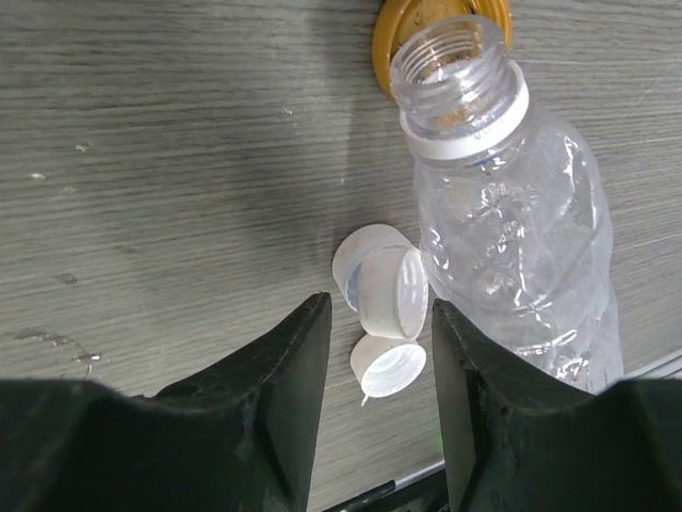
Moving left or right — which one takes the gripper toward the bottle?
right

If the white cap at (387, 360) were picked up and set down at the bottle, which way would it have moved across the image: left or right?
right

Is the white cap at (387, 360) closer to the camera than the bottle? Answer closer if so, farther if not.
farther

